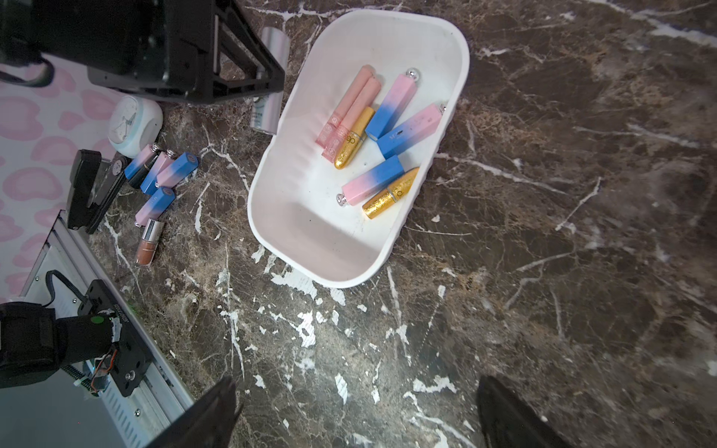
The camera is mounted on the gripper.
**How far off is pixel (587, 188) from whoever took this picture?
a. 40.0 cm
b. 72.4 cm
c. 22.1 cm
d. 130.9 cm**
c

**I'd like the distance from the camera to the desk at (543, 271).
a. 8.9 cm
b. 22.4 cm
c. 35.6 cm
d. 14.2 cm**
b

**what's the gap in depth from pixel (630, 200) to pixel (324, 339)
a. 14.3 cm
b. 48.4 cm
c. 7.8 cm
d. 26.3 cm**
c

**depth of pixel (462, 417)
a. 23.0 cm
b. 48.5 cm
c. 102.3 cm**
a

